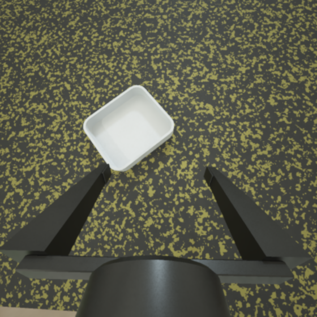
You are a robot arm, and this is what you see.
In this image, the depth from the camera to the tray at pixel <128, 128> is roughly 18cm.
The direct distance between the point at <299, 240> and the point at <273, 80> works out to 23cm.
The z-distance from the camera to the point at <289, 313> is 13cm.
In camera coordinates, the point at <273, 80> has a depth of 19cm.
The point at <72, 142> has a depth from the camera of 18cm.
